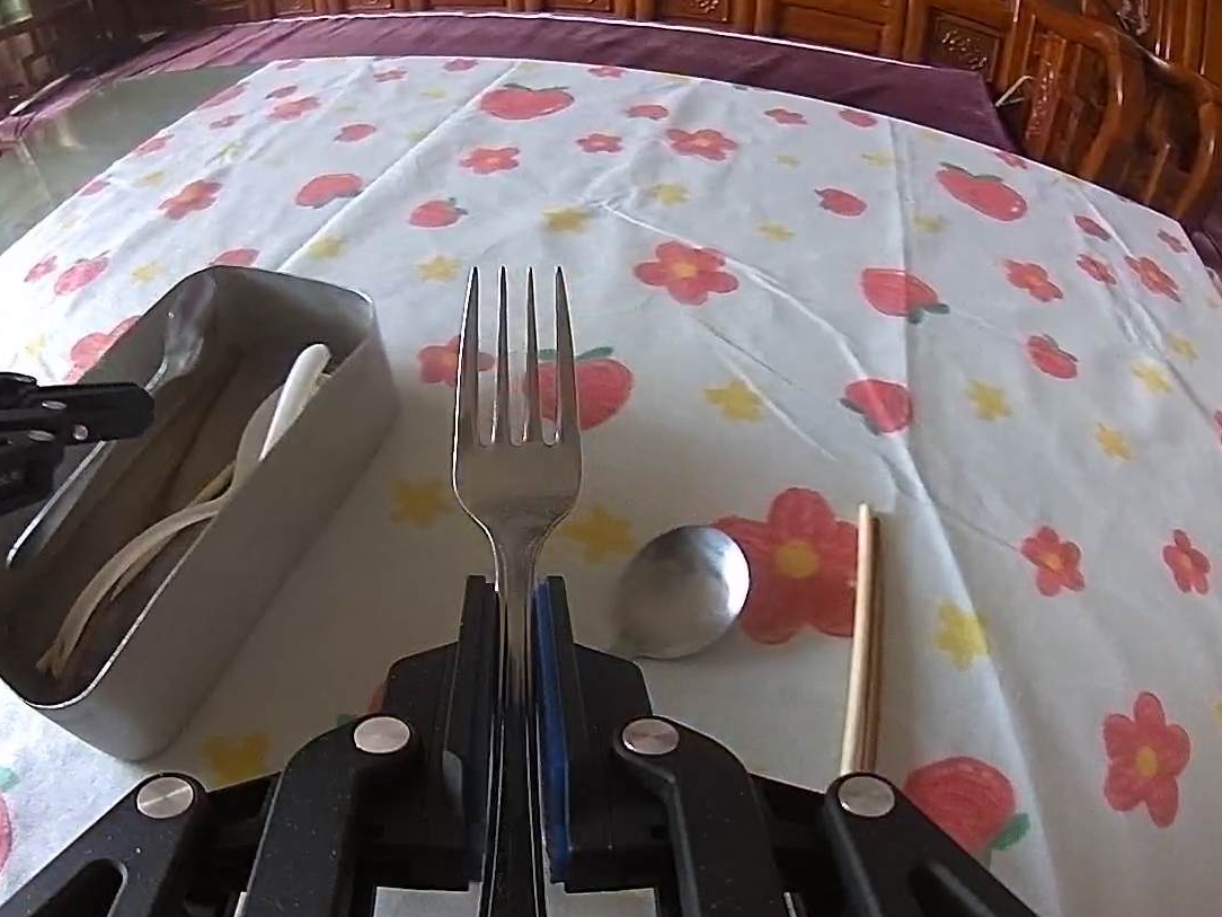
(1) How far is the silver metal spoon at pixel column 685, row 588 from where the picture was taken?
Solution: 9.1 inches from the camera.
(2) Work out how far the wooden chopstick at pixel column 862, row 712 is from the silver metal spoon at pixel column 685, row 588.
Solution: I get 3.1 inches.
